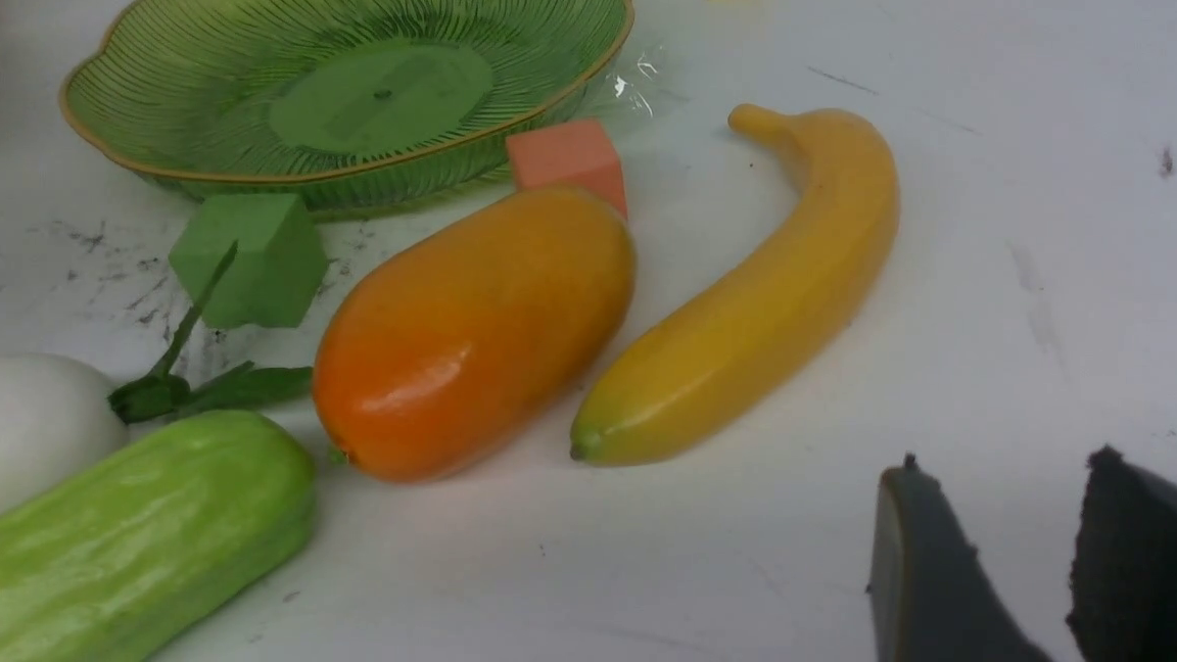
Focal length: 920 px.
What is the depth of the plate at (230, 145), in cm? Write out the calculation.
Actual size ≈ 22.9 cm
Edges: (72, 71), (602, 71)
Size in the image = 602 - 72 = 530 px
Distance from the camera = focal length * actual size / size in the image = 920 * 22.9 / 530 = 39.8 cm
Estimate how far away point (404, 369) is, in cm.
23.7
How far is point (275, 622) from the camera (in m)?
0.244
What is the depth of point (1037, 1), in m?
0.458
